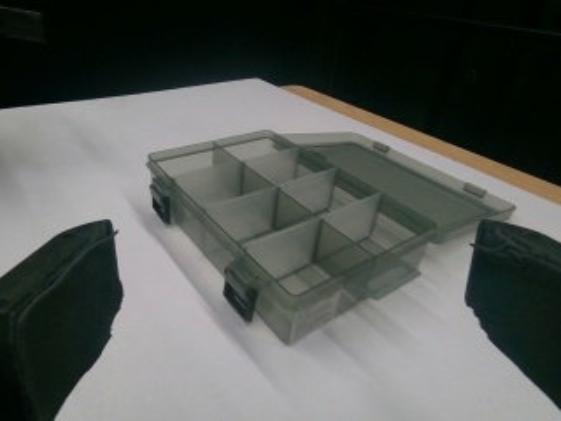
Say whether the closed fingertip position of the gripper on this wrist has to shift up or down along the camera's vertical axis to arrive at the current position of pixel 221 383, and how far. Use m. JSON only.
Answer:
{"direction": "down", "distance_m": 0.083}

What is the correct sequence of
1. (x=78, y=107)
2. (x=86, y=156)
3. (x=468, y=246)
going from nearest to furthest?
(x=468, y=246), (x=86, y=156), (x=78, y=107)

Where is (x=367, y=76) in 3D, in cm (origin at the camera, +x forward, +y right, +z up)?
(151.2, 33.8, 52.6)

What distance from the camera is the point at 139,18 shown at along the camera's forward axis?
84.2 cm

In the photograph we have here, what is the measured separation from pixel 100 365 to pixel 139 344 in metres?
0.022

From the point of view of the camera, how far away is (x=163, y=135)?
1.493 ft

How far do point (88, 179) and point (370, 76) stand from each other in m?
1.364

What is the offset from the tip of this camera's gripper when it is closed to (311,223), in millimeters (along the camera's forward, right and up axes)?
(141, 18, -2)

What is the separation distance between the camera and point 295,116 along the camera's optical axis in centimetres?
56.2

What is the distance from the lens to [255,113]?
1.822 feet

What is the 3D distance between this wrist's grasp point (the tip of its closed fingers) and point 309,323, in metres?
0.123

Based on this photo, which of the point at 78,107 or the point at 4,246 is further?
the point at 78,107

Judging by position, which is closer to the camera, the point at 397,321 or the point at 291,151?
the point at 397,321

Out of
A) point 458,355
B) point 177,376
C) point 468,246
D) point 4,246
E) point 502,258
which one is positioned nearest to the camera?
point 502,258

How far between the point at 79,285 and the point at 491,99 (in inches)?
64.00

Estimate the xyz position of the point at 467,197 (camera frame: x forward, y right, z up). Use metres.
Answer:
(0.373, 0.177, 0.013)

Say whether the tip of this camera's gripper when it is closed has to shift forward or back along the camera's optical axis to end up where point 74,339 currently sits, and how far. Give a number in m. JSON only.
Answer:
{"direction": "back", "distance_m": 0.046}

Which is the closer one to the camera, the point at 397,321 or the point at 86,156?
the point at 397,321

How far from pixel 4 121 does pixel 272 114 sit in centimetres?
34.8

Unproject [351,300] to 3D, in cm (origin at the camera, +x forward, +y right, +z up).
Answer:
(24.0, 4.4, -5.6)

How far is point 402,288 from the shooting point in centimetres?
27.3

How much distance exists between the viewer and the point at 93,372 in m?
0.191

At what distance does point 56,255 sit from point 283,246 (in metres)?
0.186

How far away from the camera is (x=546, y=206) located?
40.1 cm

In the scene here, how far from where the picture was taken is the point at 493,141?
1.479 metres

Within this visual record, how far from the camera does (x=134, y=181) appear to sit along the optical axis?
0.358m

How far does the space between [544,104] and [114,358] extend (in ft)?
5.233
